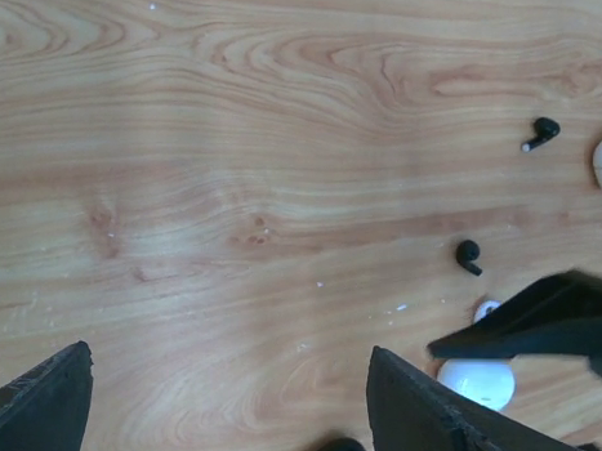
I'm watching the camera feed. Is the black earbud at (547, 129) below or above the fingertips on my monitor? Above.
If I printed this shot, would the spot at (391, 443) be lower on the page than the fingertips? Yes.
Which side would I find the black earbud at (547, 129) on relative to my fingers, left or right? Right.
